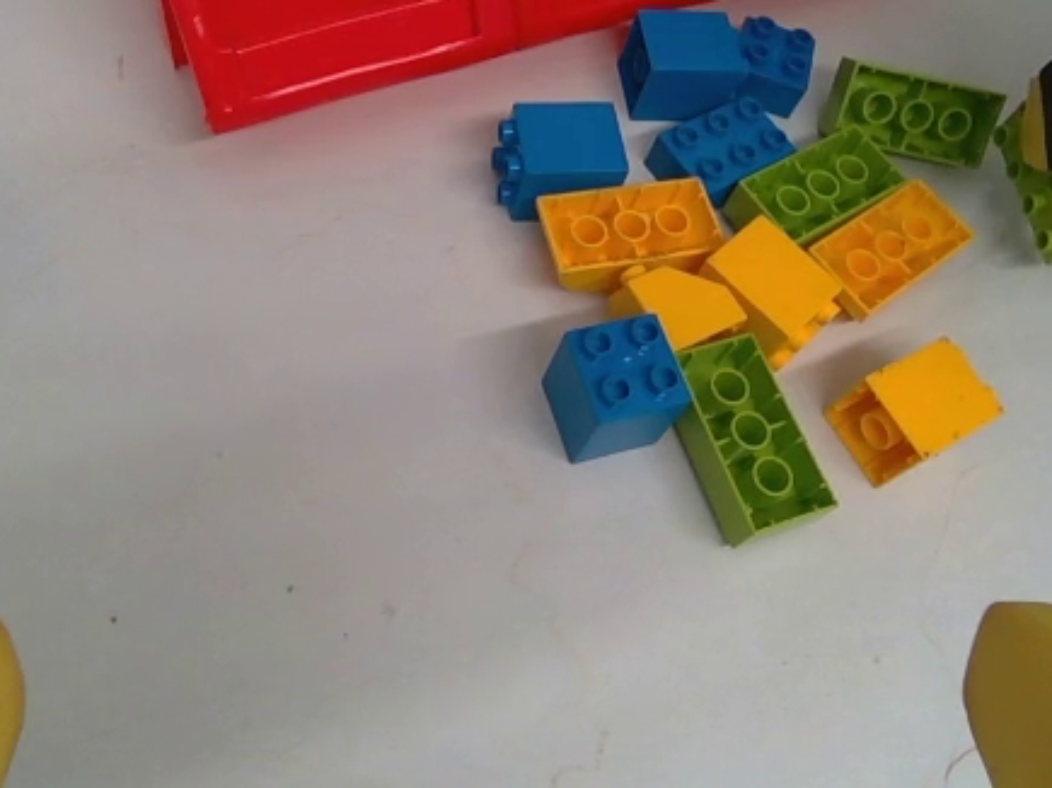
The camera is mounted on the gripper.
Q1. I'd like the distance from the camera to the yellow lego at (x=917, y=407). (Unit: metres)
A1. 0.309 metres

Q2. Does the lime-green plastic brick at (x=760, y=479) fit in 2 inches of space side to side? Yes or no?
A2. yes

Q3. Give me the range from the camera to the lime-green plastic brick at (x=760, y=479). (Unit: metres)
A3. 0.306 metres

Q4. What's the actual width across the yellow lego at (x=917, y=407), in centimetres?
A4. 2.9 centimetres

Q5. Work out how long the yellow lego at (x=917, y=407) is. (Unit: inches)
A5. 1.9 inches

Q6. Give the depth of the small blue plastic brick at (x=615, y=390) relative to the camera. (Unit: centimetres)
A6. 28.7 centimetres

